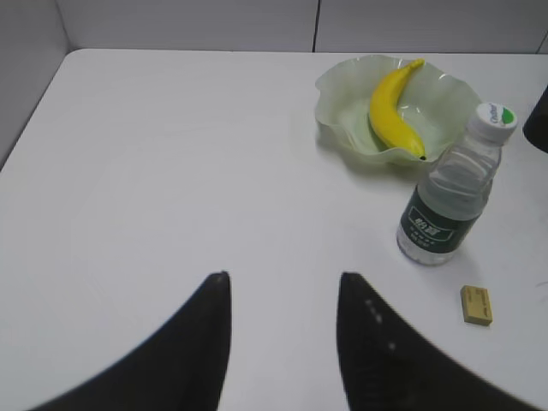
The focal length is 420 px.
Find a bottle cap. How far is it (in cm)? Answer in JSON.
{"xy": [493, 122], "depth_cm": 28.4}
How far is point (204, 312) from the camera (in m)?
0.093
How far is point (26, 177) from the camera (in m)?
0.474
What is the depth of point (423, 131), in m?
0.557
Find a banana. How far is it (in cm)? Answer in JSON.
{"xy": [389, 126], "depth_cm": 50.1}
